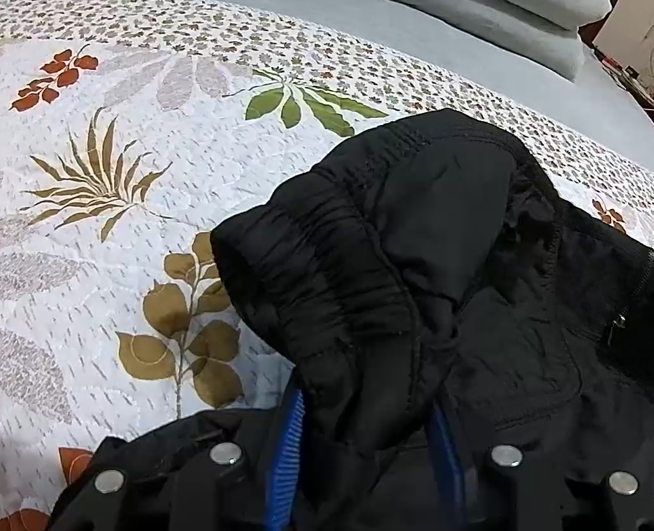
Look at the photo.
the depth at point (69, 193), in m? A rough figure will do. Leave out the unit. 0.19
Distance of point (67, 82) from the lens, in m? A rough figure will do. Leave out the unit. 0.25
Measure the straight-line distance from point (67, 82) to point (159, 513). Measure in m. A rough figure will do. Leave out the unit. 0.34
